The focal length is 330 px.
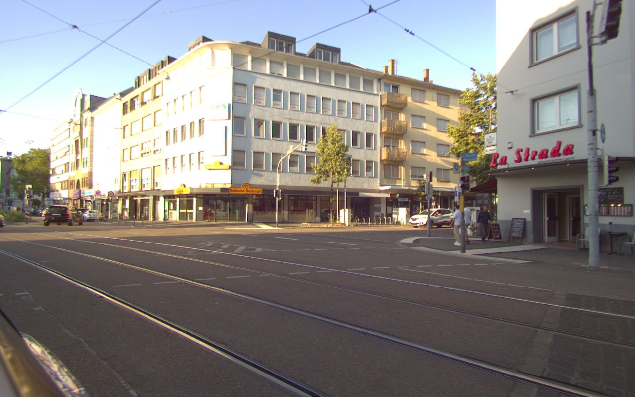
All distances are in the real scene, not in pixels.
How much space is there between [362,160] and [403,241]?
20.7 metres

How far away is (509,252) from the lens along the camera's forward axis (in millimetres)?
12372

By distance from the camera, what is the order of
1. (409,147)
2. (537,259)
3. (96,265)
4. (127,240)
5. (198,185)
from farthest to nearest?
1. (409,147)
2. (198,185)
3. (127,240)
4. (537,259)
5. (96,265)

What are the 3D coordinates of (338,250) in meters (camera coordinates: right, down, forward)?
(0.98, 1.93, 12.43)

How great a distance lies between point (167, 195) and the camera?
32.1 meters

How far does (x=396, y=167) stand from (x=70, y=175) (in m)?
61.2

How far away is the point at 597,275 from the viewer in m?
8.36

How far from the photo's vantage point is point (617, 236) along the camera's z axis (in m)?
11.9

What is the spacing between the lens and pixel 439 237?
19180 millimetres

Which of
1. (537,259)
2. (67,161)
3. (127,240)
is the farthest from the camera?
(67,161)

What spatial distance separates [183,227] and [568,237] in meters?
26.0

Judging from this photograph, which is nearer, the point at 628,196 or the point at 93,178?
the point at 628,196

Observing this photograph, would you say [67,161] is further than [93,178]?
Yes

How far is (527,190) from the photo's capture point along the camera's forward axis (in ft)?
48.7

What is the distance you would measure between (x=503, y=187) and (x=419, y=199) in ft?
78.2

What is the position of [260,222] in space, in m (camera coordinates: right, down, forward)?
(-4.94, 2.30, 31.47)

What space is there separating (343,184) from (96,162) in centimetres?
4319

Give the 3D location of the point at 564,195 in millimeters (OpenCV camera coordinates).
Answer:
(11755, -95, 15378)

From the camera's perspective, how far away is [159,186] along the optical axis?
38417 millimetres

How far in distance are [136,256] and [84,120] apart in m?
60.6

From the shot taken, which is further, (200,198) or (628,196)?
(200,198)

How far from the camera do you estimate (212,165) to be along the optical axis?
30.5 meters

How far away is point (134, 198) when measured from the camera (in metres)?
44.2
